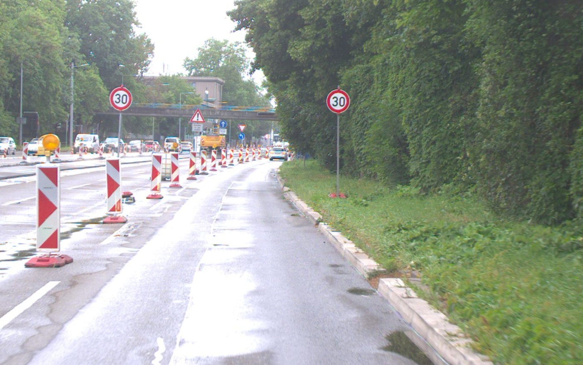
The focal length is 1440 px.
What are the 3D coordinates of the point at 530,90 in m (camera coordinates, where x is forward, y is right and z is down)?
(20.75, 3.42, -1.31)

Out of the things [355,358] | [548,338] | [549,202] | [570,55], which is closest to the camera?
[548,338]

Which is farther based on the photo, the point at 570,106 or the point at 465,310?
the point at 570,106

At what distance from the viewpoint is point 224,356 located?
34.9 ft

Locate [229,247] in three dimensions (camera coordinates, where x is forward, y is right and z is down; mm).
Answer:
(21276, -917, 947)

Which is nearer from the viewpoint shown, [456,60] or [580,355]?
[580,355]

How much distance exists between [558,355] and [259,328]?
382 centimetres

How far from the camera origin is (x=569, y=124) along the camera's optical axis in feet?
67.1

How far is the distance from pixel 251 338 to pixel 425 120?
26897 millimetres

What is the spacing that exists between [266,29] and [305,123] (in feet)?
33.2

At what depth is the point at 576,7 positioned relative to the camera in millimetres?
20258

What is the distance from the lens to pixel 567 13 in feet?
66.8

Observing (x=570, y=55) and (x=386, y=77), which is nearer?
(x=570, y=55)

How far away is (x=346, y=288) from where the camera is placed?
15688mm

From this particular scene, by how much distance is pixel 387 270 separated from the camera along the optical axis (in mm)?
16523

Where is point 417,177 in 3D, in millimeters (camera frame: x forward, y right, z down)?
(40742, 3541, -158)

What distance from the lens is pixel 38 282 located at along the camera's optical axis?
51.2 feet

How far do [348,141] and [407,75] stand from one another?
17.8m

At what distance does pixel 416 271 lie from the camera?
16.6m

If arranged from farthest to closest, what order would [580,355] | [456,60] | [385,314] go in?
[456,60] → [385,314] → [580,355]

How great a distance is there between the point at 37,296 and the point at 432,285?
4.04 meters

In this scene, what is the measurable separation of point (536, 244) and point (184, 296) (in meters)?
5.69

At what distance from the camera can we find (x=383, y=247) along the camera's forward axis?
20.2m
